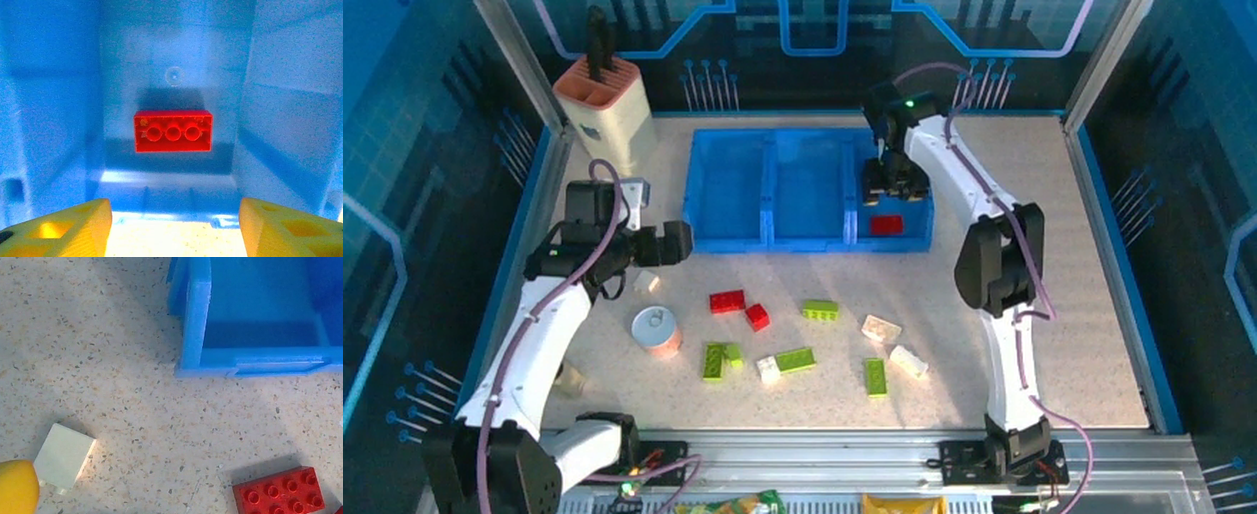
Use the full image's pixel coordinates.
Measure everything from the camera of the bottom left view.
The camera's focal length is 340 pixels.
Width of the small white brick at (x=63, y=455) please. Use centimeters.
Approximately 3.3 cm.
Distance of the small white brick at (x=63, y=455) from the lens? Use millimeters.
Around 233 mm.
